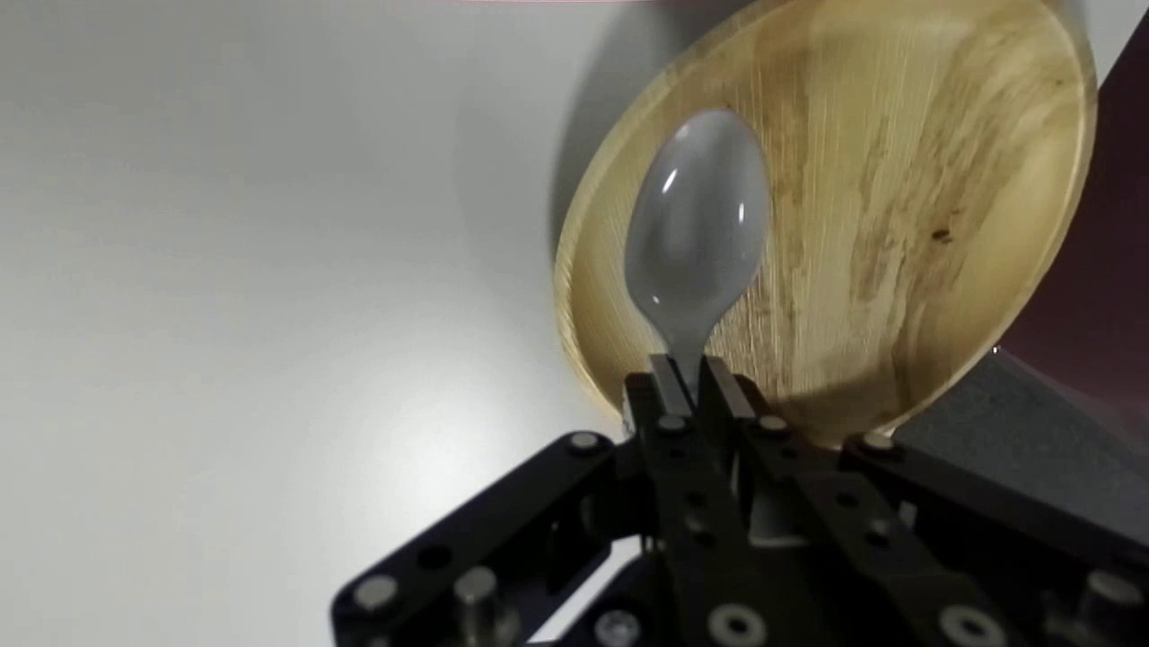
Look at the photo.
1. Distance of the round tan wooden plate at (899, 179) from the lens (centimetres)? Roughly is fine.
about 29 centimetres
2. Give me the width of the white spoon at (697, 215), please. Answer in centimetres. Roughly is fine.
about 4 centimetres
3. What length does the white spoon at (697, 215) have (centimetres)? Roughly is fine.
about 6 centimetres
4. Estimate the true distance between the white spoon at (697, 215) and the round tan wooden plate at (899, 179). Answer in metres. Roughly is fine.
about 0.18 metres
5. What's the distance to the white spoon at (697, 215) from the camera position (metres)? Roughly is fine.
about 0.17 metres
